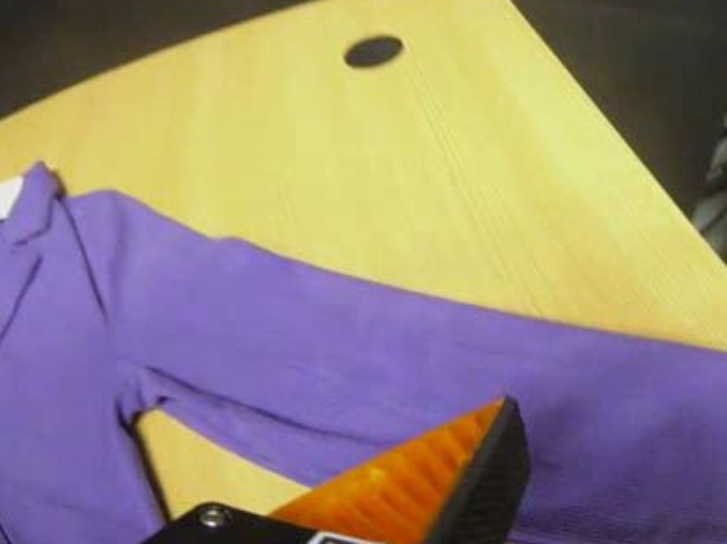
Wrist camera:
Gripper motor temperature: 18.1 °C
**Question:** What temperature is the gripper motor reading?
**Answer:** The gripper motor is reading 18.1 °C.

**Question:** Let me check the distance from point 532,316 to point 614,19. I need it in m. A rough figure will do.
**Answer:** 0.50

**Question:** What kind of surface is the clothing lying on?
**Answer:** It is lying on a light, yellowish wooden tabletop.

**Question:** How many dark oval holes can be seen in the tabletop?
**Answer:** Just one

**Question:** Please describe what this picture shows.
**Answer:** A purple garment with a collar and a long sleeve is spread out on a light wooden table, with an orange and black gripper finger reaching in from the bottom edge.

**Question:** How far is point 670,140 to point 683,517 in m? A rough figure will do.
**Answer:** 0.71

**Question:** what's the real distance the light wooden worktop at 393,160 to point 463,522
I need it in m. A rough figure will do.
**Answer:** 0.32

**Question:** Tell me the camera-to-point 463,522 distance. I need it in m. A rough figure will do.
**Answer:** 0.11

